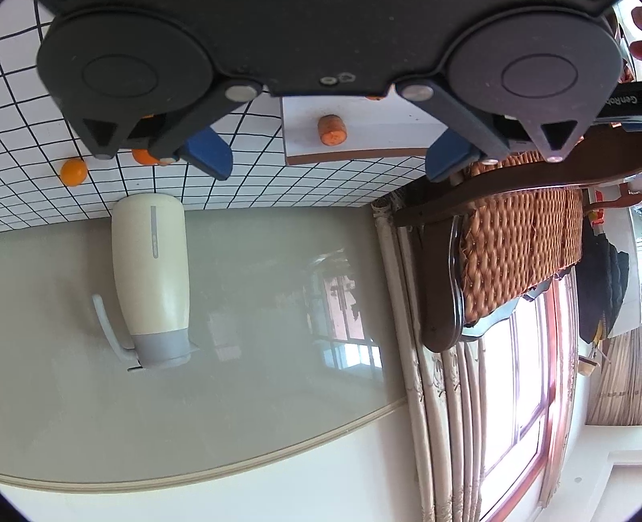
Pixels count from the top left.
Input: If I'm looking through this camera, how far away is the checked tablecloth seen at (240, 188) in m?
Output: 0.475 m
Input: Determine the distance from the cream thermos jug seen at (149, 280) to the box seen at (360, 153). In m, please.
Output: 0.340 m
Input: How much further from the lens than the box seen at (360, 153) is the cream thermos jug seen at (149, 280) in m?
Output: 0.061 m
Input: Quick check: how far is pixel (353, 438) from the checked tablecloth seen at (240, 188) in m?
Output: 0.674 m
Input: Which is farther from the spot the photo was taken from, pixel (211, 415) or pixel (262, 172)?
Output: pixel (211, 415)
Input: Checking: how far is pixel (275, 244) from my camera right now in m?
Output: 0.646 m
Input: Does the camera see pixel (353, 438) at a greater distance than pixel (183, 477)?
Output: yep
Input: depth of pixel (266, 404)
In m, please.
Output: 0.573 m
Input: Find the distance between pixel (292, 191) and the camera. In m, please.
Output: 0.542 m
